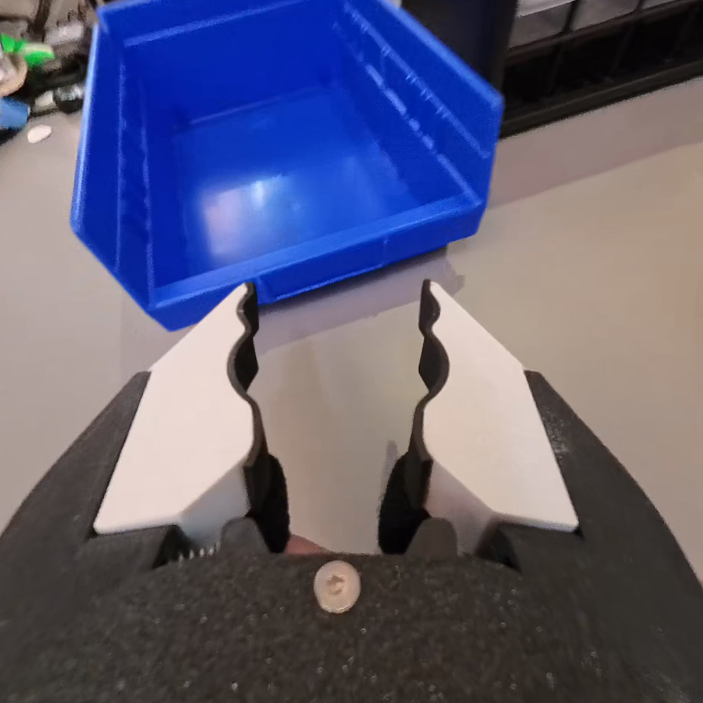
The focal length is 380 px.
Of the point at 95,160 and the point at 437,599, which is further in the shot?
the point at 95,160

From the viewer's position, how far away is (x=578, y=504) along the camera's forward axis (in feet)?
0.218

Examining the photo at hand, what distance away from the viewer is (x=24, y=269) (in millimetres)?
296

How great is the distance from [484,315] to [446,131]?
11.6 cm

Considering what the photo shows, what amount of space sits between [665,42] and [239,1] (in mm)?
370

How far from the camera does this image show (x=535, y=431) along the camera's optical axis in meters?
0.079

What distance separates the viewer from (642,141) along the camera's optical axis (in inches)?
11.83

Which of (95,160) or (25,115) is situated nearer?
(95,160)

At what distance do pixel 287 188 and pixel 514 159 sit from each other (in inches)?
7.57

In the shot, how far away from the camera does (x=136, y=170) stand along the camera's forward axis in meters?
0.246

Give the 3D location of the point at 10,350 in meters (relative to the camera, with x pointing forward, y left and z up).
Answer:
(0.259, 0.240, 0.002)

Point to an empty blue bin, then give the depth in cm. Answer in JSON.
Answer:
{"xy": [283, 138], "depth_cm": 34.5}

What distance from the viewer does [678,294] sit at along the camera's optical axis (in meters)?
0.234

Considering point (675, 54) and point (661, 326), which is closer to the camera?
point (661, 326)

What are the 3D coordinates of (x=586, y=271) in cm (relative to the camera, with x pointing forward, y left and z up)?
(24.8, -15.5, 5.4)

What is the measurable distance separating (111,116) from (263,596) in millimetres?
306

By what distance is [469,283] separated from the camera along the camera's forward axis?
25.3cm

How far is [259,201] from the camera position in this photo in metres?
0.305
